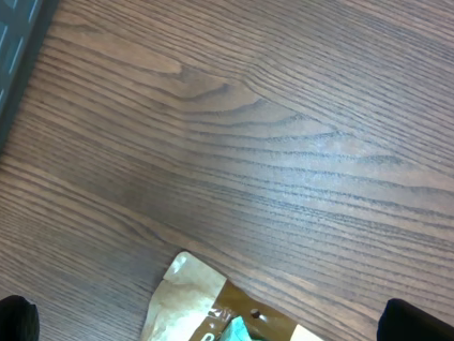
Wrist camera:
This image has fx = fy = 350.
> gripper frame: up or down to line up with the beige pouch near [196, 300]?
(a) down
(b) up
a
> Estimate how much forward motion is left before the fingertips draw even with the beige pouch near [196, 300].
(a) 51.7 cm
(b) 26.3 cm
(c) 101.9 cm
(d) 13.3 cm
d
